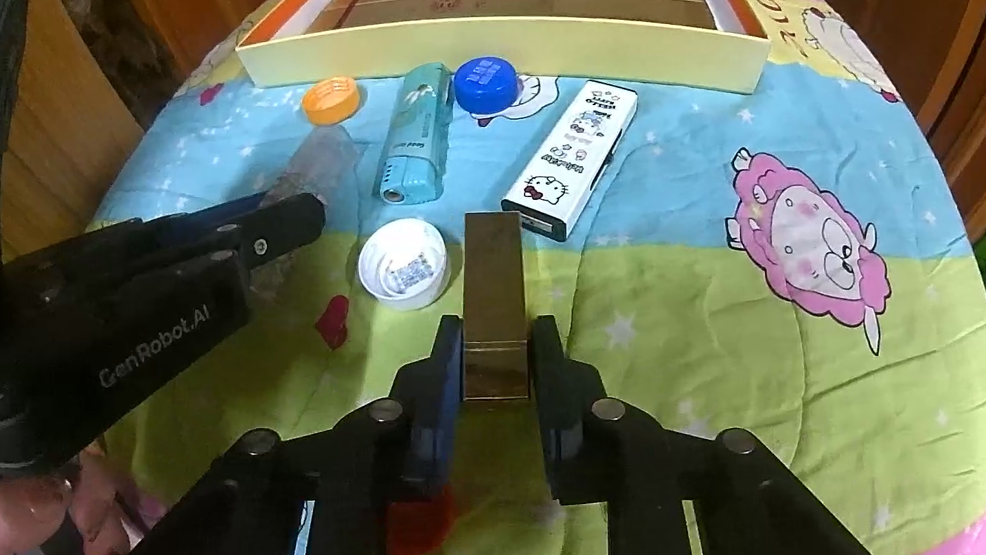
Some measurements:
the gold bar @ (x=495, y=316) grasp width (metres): 0.018
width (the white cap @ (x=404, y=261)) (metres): 0.031
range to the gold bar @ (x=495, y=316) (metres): 0.119
